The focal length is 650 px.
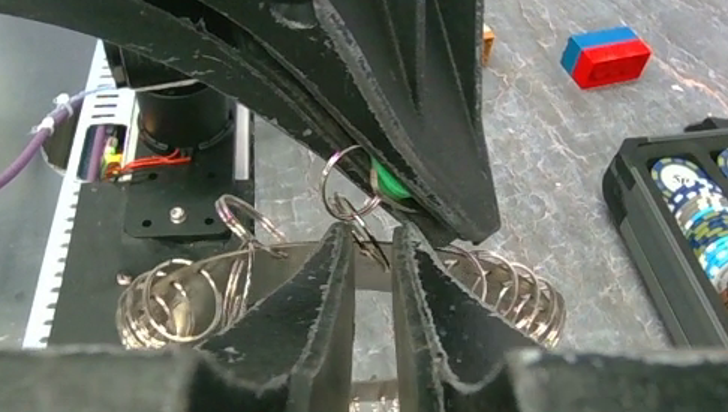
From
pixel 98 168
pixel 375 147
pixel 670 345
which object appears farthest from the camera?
pixel 98 168

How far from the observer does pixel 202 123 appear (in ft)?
1.48

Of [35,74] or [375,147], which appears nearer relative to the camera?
[375,147]

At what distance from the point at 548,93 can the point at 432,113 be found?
44.2 centimetres

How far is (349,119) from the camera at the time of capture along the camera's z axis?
13.2 cm

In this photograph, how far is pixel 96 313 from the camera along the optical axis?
15.68 inches

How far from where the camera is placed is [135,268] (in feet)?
1.37

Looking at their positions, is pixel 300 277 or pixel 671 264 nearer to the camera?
pixel 300 277

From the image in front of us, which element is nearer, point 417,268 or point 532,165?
point 417,268

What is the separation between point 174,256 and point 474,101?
31.2 cm

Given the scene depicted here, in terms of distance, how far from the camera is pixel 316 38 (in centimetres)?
11.6

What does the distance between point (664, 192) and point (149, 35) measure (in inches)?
15.47

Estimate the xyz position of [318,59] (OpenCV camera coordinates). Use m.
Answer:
(-0.008, -0.028, 0.120)

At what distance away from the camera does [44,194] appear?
449 millimetres

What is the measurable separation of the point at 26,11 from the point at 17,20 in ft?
1.71

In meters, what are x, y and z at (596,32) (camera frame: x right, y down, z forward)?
(0.210, -0.157, 0.567)

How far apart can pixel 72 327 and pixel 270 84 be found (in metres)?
0.32

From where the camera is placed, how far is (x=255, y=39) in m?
0.12

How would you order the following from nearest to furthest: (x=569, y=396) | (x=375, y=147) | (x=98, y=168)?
(x=569, y=396) < (x=375, y=147) < (x=98, y=168)

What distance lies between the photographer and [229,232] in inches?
17.26

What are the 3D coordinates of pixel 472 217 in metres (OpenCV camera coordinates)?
(0.026, 0.003, 0.155)

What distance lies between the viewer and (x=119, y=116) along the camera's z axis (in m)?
0.50

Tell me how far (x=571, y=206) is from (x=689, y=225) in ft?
0.31
